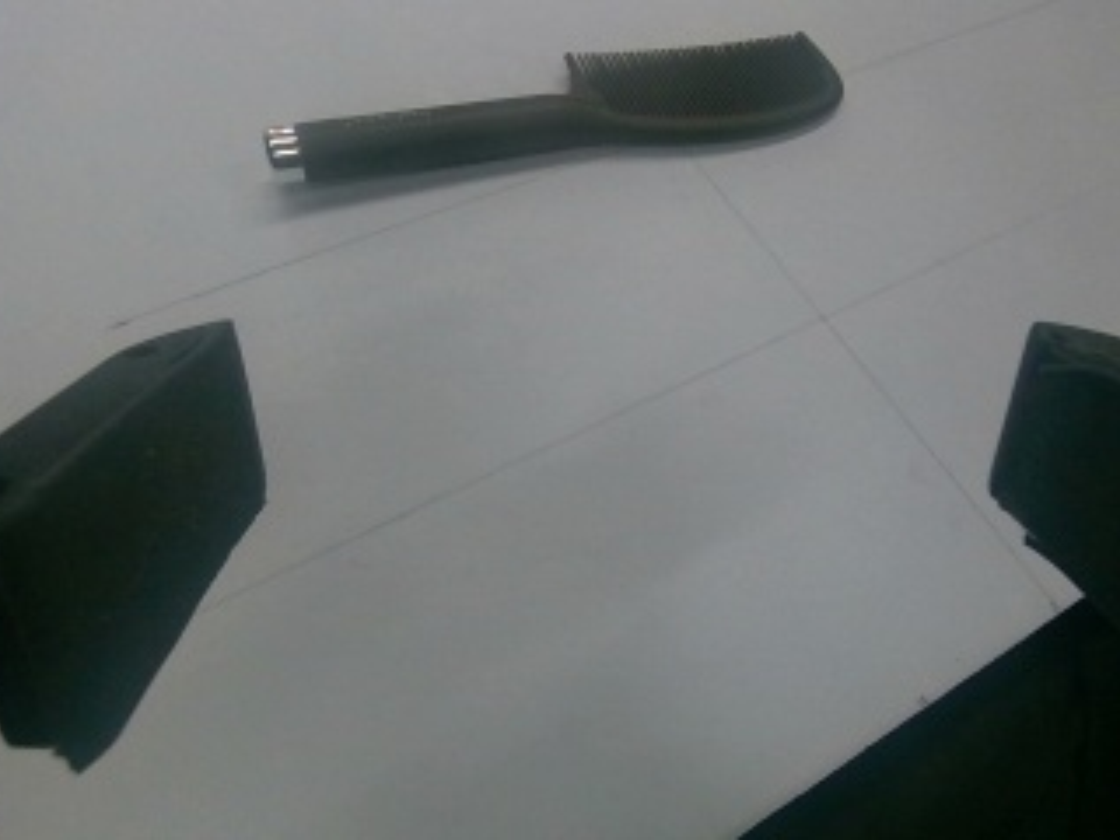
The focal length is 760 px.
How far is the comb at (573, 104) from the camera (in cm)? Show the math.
Physical size ≈ 21.2 cm
Opposite edges: (269, 135), (836, 78)
Size in the image = √((836 - 269)² + (135 - 78)²) = 570 px
Depth = focal length × physical size / size in the image = 760 × 21.2 / 570 = 28.3 cm
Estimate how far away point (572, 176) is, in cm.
26.6
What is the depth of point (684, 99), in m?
0.279
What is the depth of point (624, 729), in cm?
18.3
